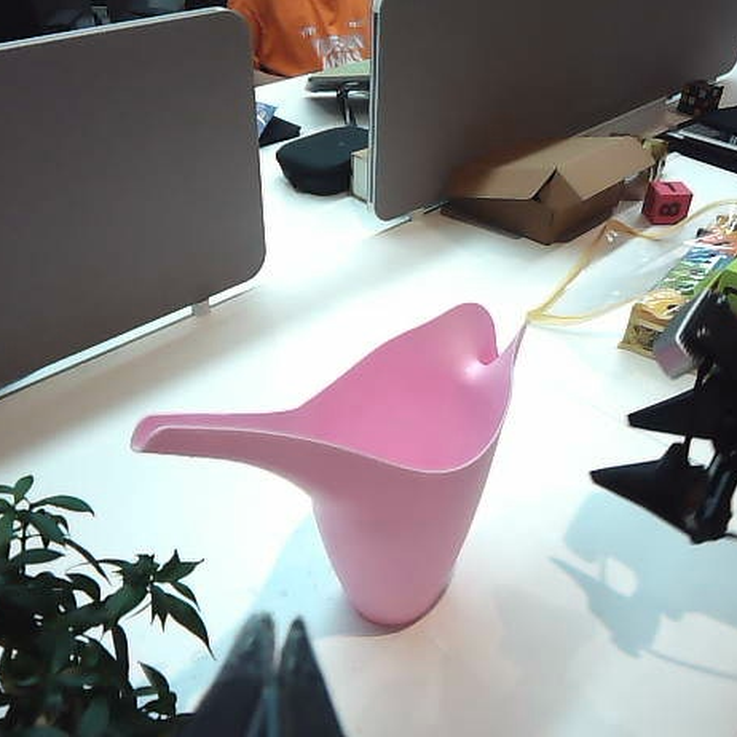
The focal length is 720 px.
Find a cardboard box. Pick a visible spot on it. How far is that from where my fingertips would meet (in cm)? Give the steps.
Where the fingertips would meet: pixel (279, 646), depth ≈ 9.5 cm
Cardboard box: pixel (551, 193), depth ≈ 102.5 cm
Ahead = object depth − fingertip depth = 102.5 − 9.5 = 93.0 cm
Right of the fingertips ≈ 29.3 cm
Down from the fingertips ≈ -26.7 cm
Distance = √(ahead² + right² + down²) = √(93.0² + 29.3² + (-26.7)²) = 101.1 cm
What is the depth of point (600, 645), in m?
0.555
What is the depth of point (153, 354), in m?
0.859
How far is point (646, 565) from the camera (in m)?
0.615
